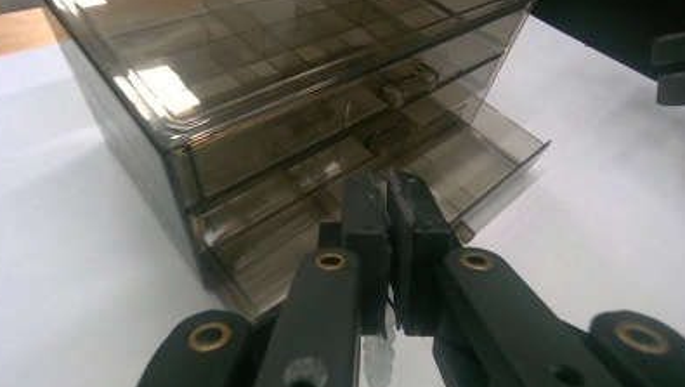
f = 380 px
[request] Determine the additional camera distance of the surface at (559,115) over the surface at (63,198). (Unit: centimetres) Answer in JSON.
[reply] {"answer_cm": 12.3}
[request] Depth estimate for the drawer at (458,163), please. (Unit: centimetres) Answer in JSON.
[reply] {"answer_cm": 27.6}
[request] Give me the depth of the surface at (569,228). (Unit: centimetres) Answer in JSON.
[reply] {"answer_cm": 25.7}
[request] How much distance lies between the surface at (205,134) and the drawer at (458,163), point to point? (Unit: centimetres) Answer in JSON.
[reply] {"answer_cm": 20.0}
